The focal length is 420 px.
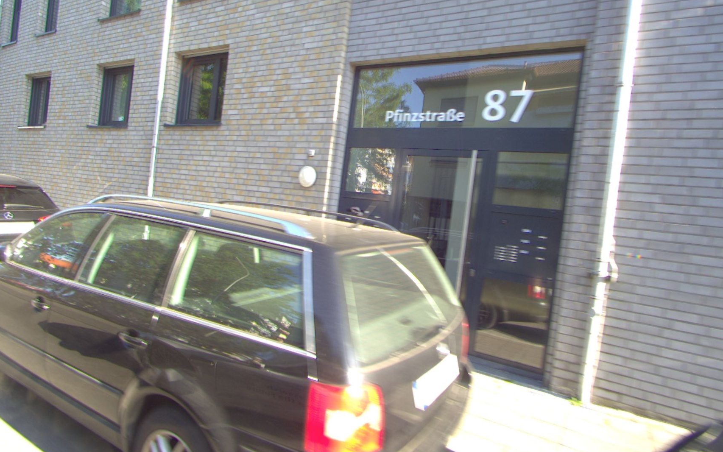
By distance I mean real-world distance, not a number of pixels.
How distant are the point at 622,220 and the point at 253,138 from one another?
4861mm

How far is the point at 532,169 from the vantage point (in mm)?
6130

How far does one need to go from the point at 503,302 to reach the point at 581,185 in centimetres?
272

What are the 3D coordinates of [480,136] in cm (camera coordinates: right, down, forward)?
(136, -98, 480)

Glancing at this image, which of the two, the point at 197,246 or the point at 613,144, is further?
the point at 613,144

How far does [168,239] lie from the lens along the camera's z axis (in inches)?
87.5

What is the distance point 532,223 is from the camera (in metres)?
4.48

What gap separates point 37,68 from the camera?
1002 centimetres

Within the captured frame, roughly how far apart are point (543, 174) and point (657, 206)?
2.32 m

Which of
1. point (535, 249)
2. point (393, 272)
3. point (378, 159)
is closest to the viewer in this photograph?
point (393, 272)

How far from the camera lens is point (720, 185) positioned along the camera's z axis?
3.54m

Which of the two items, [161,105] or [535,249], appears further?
[161,105]

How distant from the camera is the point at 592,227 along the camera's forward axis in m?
4.00

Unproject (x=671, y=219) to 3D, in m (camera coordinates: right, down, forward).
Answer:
(2.73, -0.06, 3.69)

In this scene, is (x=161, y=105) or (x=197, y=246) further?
(x=161, y=105)

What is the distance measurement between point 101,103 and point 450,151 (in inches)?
306

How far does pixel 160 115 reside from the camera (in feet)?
24.4

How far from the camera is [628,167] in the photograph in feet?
12.7

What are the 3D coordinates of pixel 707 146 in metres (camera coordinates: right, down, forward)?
(2.97, -0.66, 3.62)

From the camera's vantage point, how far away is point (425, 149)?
5.12 m

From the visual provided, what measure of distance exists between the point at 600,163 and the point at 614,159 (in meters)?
0.23

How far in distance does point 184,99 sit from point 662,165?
7201 mm

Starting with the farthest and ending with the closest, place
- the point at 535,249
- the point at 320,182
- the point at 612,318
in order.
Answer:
1. the point at 320,182
2. the point at 535,249
3. the point at 612,318
